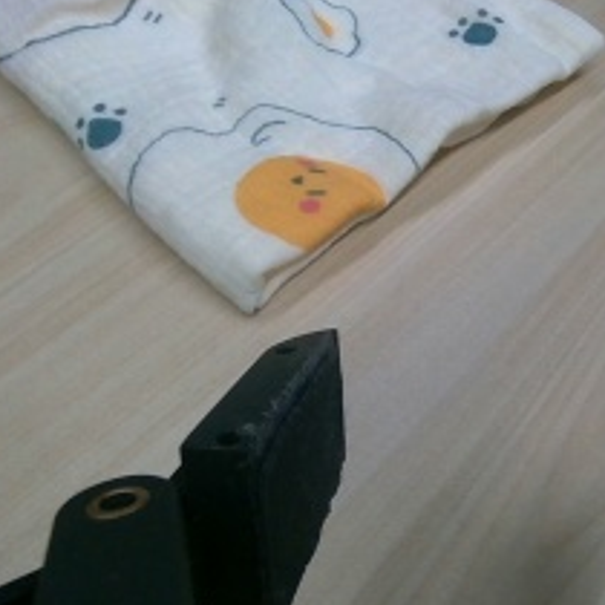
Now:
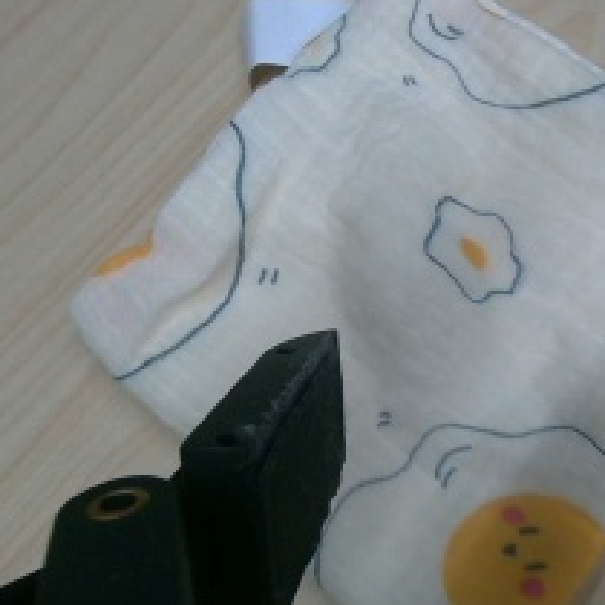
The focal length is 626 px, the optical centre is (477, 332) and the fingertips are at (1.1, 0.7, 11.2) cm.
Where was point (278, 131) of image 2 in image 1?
out of view
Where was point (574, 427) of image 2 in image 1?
[376, 127]
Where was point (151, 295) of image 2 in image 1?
out of view
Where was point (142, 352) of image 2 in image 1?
[27, 37]
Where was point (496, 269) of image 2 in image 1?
[341, 41]
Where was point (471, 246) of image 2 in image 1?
[323, 23]
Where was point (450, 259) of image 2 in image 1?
[304, 22]
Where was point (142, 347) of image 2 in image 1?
[29, 33]
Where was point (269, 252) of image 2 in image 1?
out of view
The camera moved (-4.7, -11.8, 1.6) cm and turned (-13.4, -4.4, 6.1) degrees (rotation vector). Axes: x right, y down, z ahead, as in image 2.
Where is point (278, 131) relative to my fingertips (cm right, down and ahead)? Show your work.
Same point in image 1: out of view, so can't triangulate
Estimated depth ≈ 16.8 cm
Right of the camera = (x - centre x) · depth / focal length = (278 - 477) · 16.8 / 626 = -5.3 cm
Down from the camera = (y - centre y) · depth / focal length = (131 - 332) · 16.8 / 626 = -5.4 cm
Offset = (right, down, depth) - fingertips = (-5.3, -5.4, 16.8) - (1.1, 0.7, 11.2) = (-6.4, -6.1, 5.6) cm
If I closed now, would that point be between the fingertips? no
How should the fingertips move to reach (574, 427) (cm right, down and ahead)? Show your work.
Same point in image 1: (376, 127)
Lens distortion: small
Corrected for the turn = (376, 127) rotated by (13.4, 4.4, -6.1) degrees = (385, -37)
Parallax in y = -37 - 427 = -464 px
Pixels from centre = -37 - 332 = -369 px
Depth = (focal length · move down - pixels from centre · move ahead) / parallax = (626 · (-11.8) - (-369) · 1.6) / (-464) = (-7386.8 - (-590.4)) / (-464) = -6796.4 / (-464) = 14.6 cm
Right of the camera = (x - centre x) · depth / focal length = (574 - 477) · 14.6 / 626 = 2.3 cm
Down from the camera = (y - centre y) · depth / focal length = (427 - 332) · 14.6 / 626 = 2.2 cm
Offset = (right, down, depth) - fingertips = (2.3, 2.2, 14.6) - (1.1, 0.7, 11.2) = (1.2, 1.5, 3.4) cm
If I closed now, would that point be between the fingertips? no
